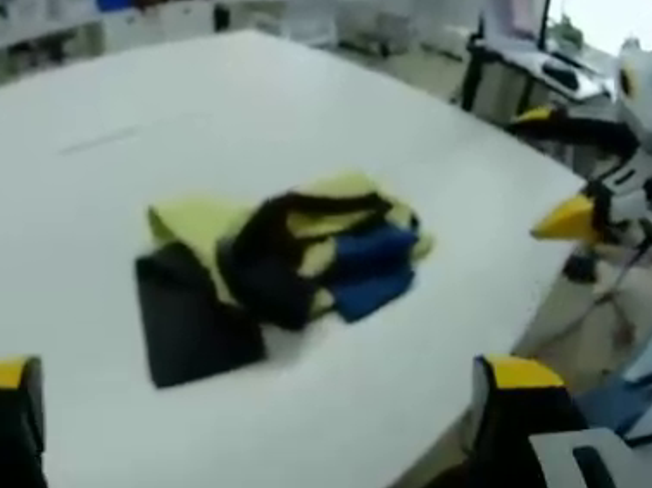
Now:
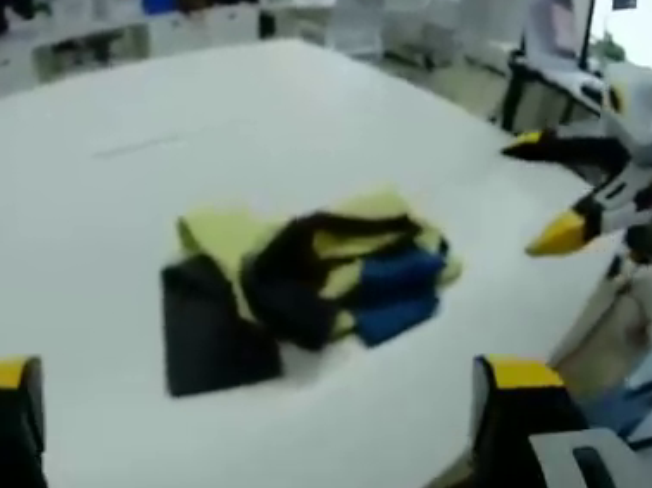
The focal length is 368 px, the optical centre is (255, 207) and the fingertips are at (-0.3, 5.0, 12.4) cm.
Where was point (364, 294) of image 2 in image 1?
[340, 271]
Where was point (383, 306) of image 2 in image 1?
[359, 282]
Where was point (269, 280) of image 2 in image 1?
[247, 261]
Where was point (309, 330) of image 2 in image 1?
[289, 310]
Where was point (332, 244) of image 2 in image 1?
[304, 223]
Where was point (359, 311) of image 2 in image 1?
[336, 288]
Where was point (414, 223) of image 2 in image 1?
[384, 200]
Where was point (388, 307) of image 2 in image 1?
[364, 283]
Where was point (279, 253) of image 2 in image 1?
[254, 234]
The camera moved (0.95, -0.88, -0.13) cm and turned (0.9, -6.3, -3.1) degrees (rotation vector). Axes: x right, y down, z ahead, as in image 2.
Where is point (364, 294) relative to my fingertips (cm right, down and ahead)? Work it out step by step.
Match in image 1: (340, 271)
Lens distortion: too large to triangulate
Depth ≈ 30.2 cm
Right of the camera ≈ 9.5 cm
Down from the camera ≈ 7.5 cm
From the fingertips = (right, down, depth) - fingertips = (9.5, 7.5, 30.2) - (-0.3, 5.0, 12.4) = (9.8, 2.5, 17.8) cm
Is that point where the fingertips would close? no
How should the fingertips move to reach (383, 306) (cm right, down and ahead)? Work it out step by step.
Match in image 1: (359, 282)
Lens distortion: too large to triangulate
Depth ≈ 30.1 cm
Right of the camera ≈ 11.3 cm
Down from the camera ≈ 8.7 cm
From the fingertips = (right, down, depth) - fingertips = (11.3, 8.7, 30.1) - (-0.3, 5.0, 12.4) = (11.6, 3.7, 17.7) cm
Is that point where the fingertips would close? no
